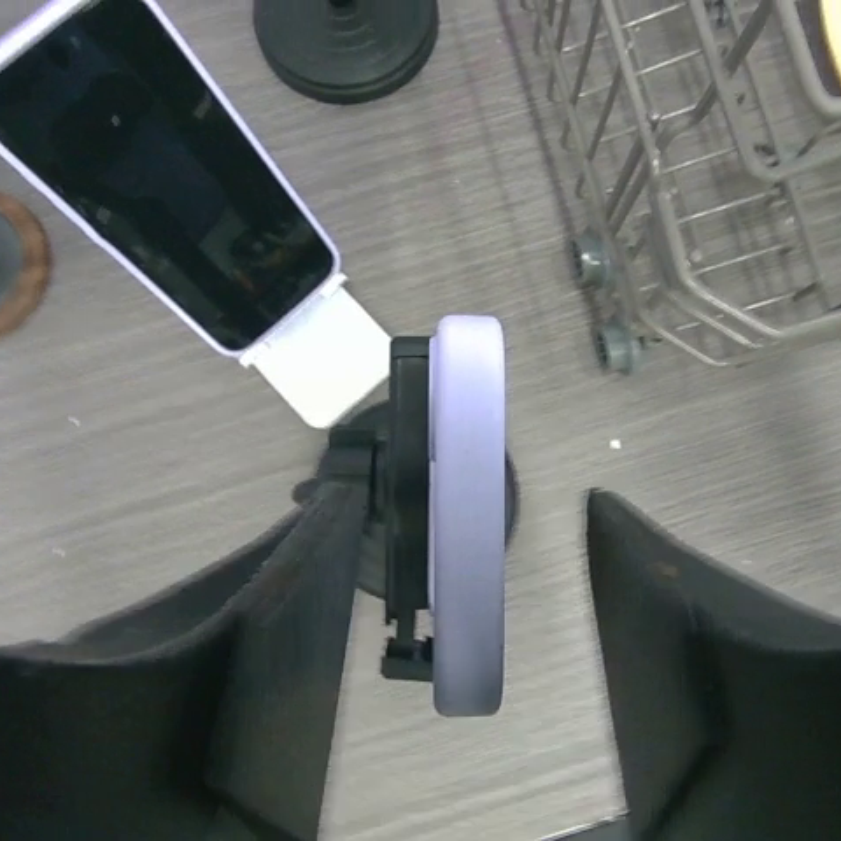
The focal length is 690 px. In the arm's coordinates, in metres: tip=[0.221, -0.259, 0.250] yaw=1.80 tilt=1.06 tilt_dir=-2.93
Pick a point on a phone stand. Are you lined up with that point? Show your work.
Phone stand: at (339, 51)
Going straight down, the gripper lands at: (471, 508)
Error right in the image ≈ -0.074 m
Error up in the image ≈ 0.281 m
Image right, in the arm's axes = (cos(yaw), sin(yaw)) = (cos(1.80), sin(1.80)) = (-0.227, 0.974)
Image up, in the arm's axes = (-sin(yaw), cos(yaw)) = (-0.974, -0.227)
Move = error right · image right + error up · image up = -0.074 · (-0.227, 0.974) + 0.281 · (-0.974, -0.227) = (-0.257, -0.136) m
New position = tip + move = (0.221, -0.259) + (-0.257, -0.136) = (-0.036, -0.395) m
Length of the move = √((-0.257)² + (-0.136)²) = 0.291 m
Lined up (within 0.02 m)? 0.291 ≥ 0.02, so no
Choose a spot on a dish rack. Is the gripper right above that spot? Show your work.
Dish rack: at (759, 218)
Going straight down, the gripper lands at: (471, 508)
Error right in the image ≈ 0.176 m
Error up in the image ≈ 0.186 m
Image right, in the arm's axes = (cos(yaw), sin(yaw)) = (cos(1.80), sin(1.80)) = (-0.227, 0.974)
Image up, in the arm's axes = (-sin(yaw), cos(yaw)) = (-0.974, -0.227)
Move = error right · image right + error up · image up = 0.176 · (-0.227, 0.974) + 0.186 · (-0.974, -0.227) = (-0.221, 0.129) m
New position = tip + move = (0.221, -0.259) + (-0.221, 0.129) = (0.000, -0.130) m
Length of the move = √((-0.221)² + 0.129²) = 0.256 m
Lined up (within 0.02 m)? 0.256 ≥ 0.02, so no
